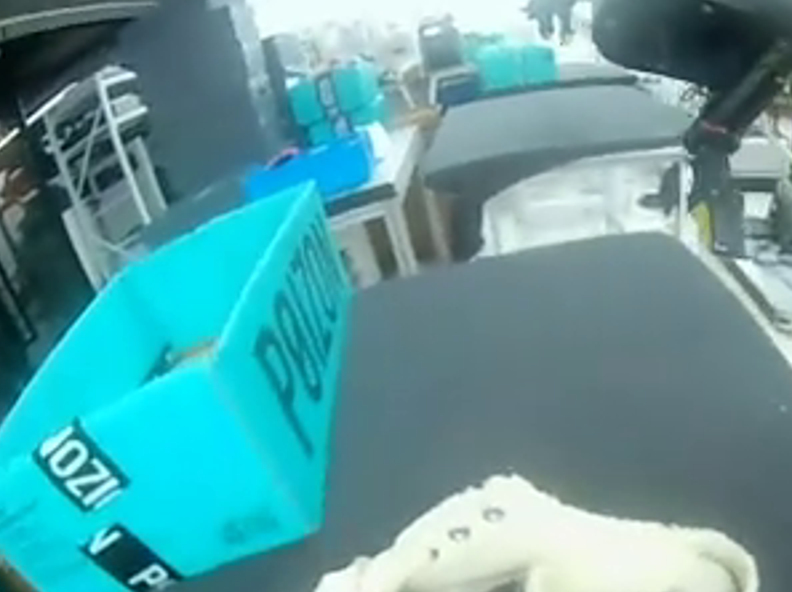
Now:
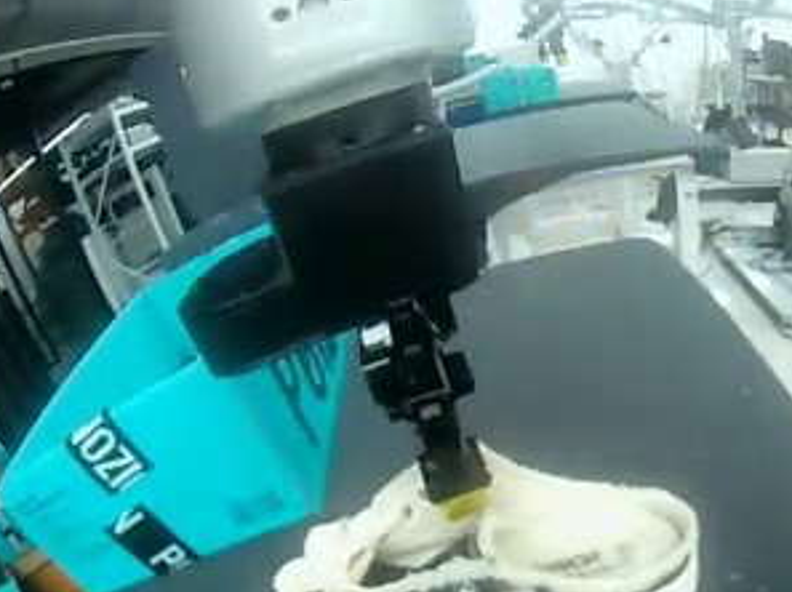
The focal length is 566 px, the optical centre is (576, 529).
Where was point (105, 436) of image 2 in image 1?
[76, 448]
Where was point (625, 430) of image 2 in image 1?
[655, 449]
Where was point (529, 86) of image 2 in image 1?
[527, 65]
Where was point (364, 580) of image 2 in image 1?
out of view
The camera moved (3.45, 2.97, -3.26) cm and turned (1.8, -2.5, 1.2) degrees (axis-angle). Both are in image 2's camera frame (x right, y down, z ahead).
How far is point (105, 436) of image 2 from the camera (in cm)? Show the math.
In image 1: (76, 448)
Lens distortion: too large to triangulate
Depth: about 29.2 cm
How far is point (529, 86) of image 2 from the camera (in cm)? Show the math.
In image 1: (527, 65)
Lens distortion: too large to triangulate
Depth: about 204.7 cm
